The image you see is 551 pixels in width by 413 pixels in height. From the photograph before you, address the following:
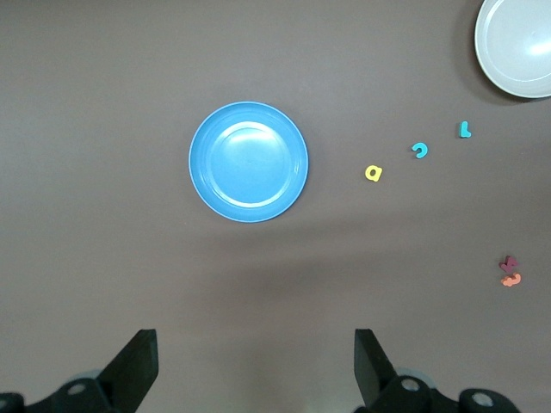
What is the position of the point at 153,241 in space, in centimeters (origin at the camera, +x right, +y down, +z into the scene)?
(-22.6, 5.6, 60.3)

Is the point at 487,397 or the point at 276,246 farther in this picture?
the point at 276,246

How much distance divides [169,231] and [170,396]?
341mm

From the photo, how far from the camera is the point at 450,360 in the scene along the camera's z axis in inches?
24.59

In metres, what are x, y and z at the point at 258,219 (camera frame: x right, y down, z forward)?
(-0.033, 0.016, 0.565)

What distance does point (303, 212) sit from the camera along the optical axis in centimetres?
58.4

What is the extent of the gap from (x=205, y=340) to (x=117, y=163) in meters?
0.363

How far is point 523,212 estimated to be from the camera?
1.867 feet

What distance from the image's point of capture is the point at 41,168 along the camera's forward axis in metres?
0.587

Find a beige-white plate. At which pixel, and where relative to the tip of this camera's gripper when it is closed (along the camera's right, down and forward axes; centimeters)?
(517, 43), offset (38.5, -32.3, 35.3)

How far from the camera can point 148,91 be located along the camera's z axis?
0.556 meters

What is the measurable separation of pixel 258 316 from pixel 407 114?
0.441 m

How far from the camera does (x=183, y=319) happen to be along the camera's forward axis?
629mm

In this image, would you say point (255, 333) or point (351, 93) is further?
point (255, 333)

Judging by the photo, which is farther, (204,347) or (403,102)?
(204,347)

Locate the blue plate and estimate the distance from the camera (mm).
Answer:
(248, 162), 565 mm

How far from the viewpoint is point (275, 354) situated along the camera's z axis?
0.635m

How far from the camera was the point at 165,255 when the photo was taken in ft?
1.993

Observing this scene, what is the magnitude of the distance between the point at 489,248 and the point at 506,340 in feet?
0.604
